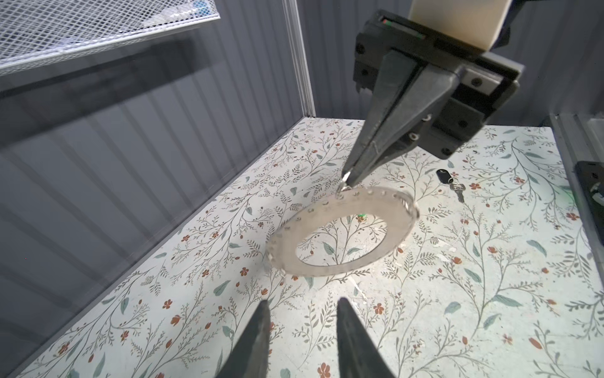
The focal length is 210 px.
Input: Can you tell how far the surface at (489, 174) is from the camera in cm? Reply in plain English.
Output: Estimated at 43.8 centimetres.
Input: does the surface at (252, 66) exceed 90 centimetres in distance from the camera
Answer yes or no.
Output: No.
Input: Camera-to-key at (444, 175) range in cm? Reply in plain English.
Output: That's 46.1 centimetres.
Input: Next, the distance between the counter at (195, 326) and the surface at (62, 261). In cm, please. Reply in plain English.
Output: Just about 29.4 centimetres.
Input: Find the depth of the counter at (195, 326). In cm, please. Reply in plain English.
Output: 34.0 centimetres.
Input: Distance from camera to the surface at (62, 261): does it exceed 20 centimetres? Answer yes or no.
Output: Yes.
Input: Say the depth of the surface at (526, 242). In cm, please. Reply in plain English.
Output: Approximately 32.4 centimetres.
